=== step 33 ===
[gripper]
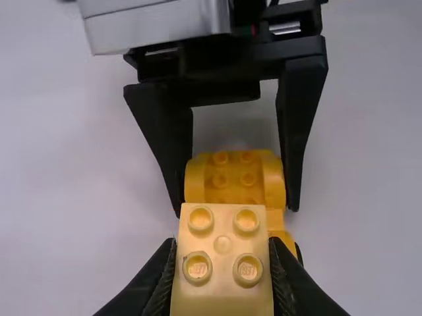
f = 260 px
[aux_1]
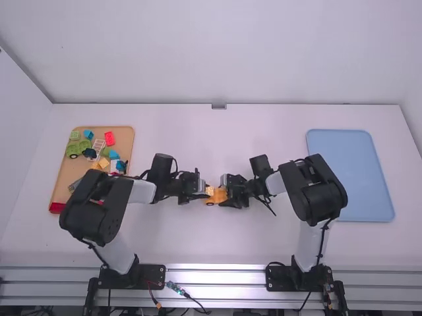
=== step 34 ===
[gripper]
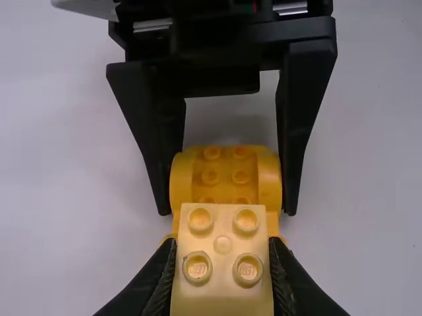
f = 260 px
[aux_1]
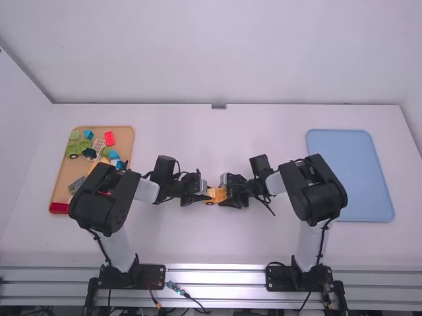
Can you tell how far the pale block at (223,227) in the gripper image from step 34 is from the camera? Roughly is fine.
10 cm
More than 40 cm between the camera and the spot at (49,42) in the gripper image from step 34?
Nope
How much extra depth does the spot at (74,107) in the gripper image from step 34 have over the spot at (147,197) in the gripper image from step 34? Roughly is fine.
5 cm
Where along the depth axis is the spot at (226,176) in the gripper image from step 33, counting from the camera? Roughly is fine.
15 cm
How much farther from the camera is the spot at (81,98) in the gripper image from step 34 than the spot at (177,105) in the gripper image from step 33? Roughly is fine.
7 cm
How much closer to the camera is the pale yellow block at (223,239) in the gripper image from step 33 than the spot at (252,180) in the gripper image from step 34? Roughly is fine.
4 cm
